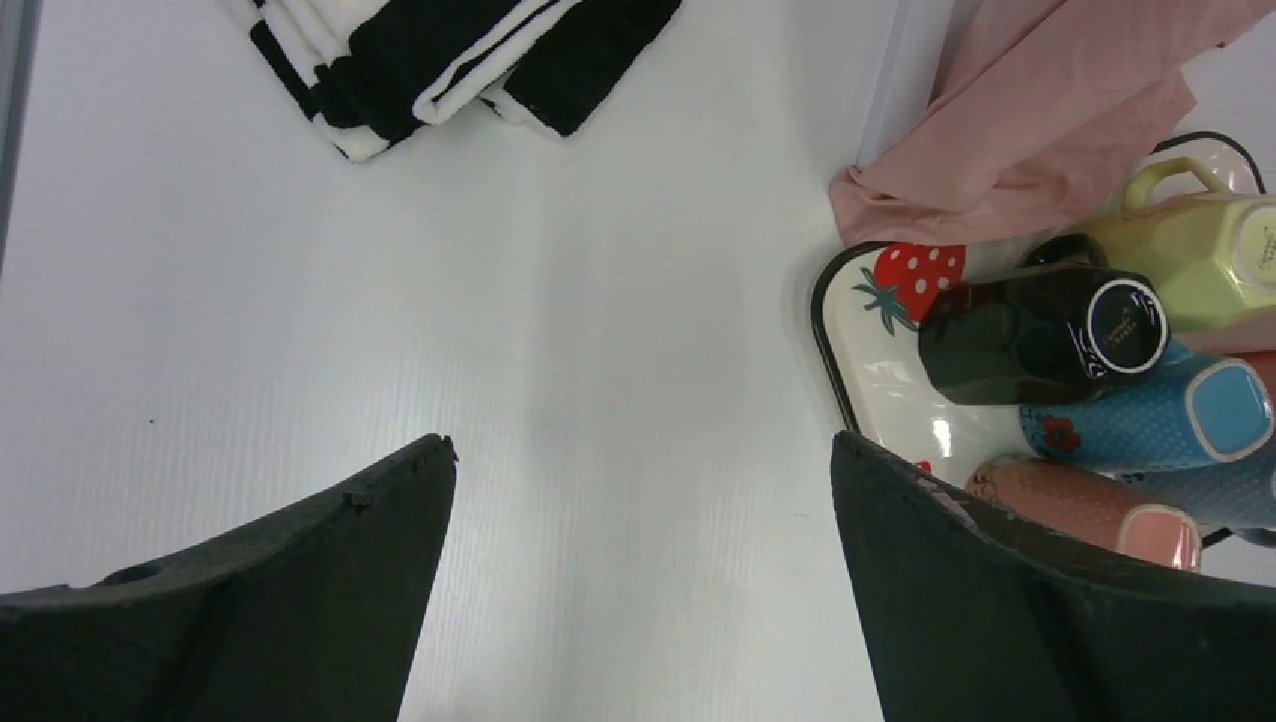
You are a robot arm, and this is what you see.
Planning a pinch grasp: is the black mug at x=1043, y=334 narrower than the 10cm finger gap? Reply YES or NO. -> YES
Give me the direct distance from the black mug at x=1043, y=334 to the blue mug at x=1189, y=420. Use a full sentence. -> The direct distance between the black mug at x=1043, y=334 and the blue mug at x=1189, y=420 works out to 8.8cm.
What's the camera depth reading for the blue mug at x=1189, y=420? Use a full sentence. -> The range from the camera to the blue mug at x=1189, y=420 is 33.0cm.
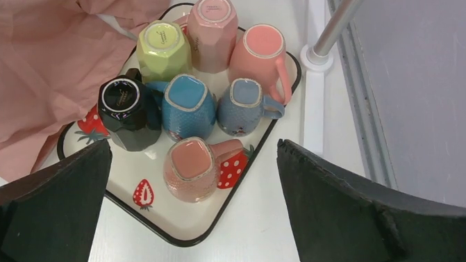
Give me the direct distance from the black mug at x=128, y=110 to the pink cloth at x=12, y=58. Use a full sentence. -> The direct distance between the black mug at x=128, y=110 and the pink cloth at x=12, y=58 works out to 25.5cm.
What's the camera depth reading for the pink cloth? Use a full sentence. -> The range from the camera to the pink cloth is 47.6cm.
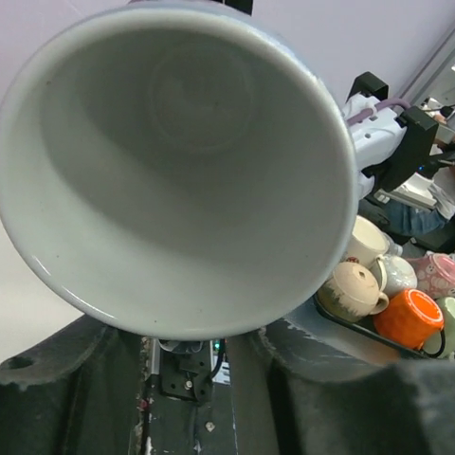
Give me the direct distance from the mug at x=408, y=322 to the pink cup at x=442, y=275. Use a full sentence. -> The direct distance between the mug at x=408, y=322 and the pink cup at x=442, y=275 works out to 14.0cm.
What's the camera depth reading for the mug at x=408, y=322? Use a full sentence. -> The range from the camera to the mug at x=408, y=322 is 71.5cm.
